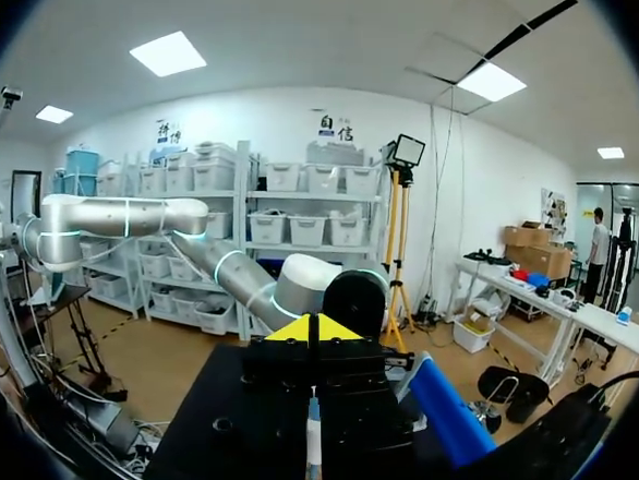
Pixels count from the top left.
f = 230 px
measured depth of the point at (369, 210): 2204 mm.
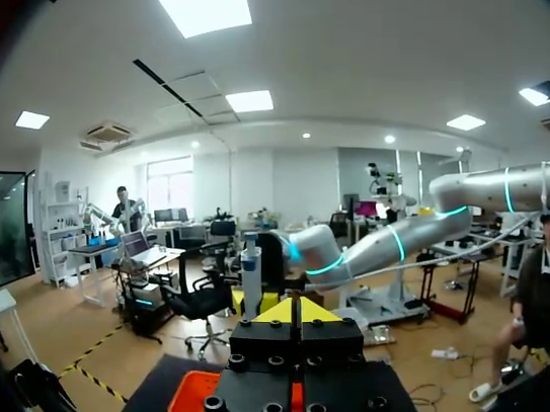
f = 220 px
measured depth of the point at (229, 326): 1875 mm.
